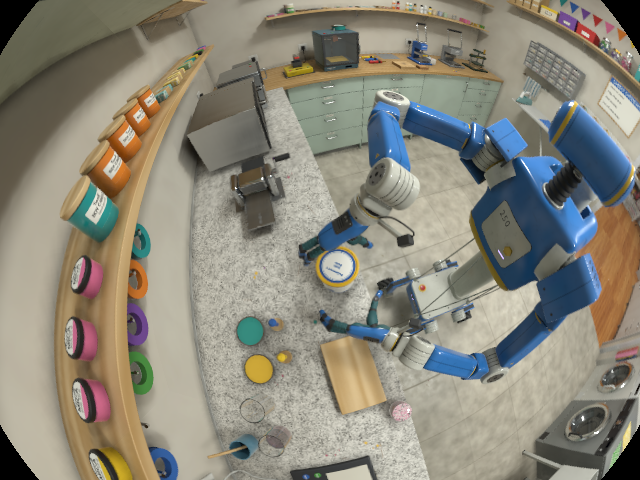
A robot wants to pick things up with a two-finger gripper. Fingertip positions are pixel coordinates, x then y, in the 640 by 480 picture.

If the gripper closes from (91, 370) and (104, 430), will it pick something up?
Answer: Yes

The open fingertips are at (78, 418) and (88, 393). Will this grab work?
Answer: No

